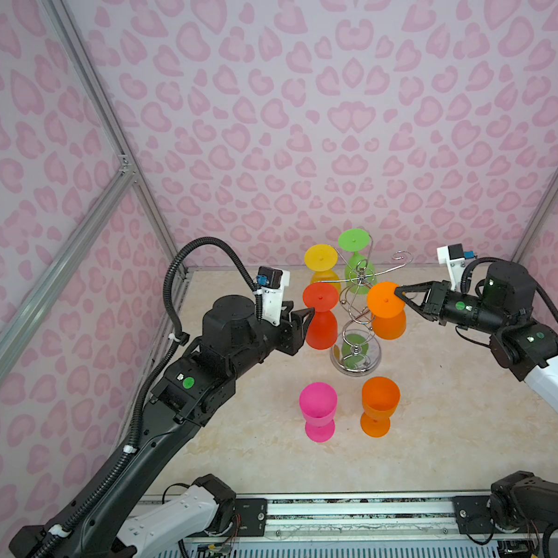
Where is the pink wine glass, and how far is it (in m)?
(318, 401), 0.827 m
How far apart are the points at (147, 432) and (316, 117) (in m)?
0.800
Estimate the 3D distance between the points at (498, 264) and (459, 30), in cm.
56.5
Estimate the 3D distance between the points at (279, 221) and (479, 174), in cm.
61.4
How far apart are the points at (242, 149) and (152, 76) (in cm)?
24.9
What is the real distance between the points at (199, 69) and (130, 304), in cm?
63.5
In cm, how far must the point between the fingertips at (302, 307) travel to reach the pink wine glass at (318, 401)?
28.2
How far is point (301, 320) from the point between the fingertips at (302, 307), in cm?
8.3
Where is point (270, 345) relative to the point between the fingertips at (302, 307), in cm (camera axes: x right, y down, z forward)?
-4.3, 5.8, -10.9
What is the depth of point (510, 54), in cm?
78.3
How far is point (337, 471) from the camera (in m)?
0.811
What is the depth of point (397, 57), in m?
0.793
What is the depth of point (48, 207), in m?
0.701
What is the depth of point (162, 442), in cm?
41.9
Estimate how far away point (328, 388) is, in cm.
76.7
